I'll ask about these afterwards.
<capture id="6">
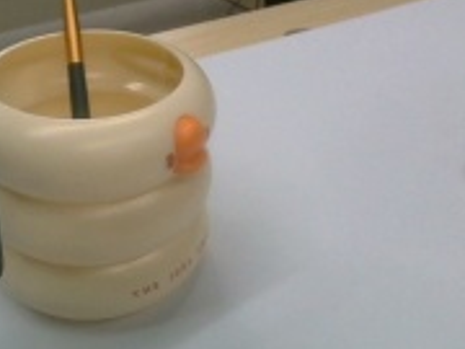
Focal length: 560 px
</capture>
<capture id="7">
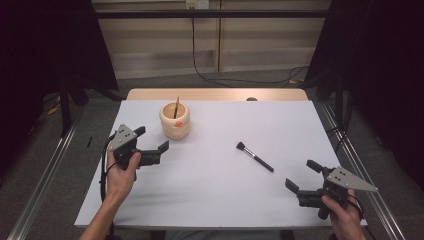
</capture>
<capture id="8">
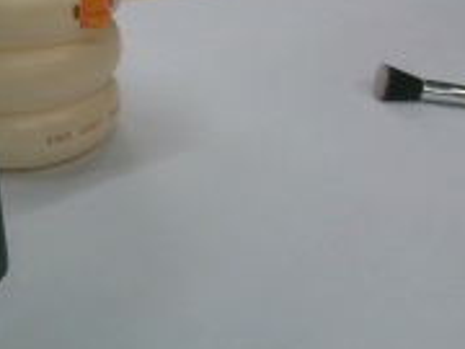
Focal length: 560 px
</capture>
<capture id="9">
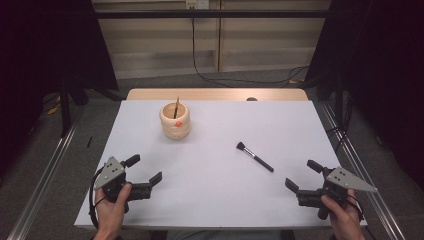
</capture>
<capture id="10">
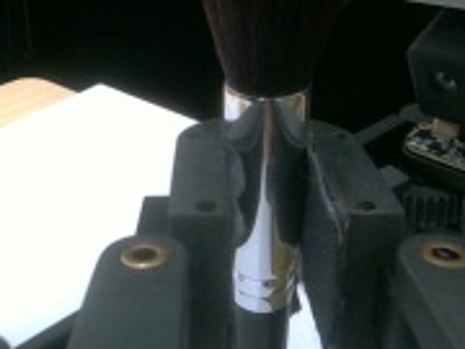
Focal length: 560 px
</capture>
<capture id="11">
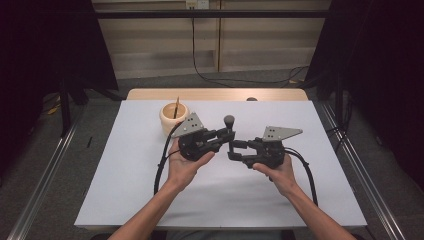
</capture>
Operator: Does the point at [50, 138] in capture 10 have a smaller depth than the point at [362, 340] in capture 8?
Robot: Nope
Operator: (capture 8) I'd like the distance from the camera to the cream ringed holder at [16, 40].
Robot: Around 23.2 cm
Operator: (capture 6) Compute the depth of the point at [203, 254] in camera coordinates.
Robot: Around 28.3 cm
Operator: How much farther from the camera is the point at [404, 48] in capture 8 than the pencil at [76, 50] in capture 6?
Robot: 21.9 cm
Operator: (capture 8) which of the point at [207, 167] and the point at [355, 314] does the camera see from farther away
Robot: The point at [207, 167]
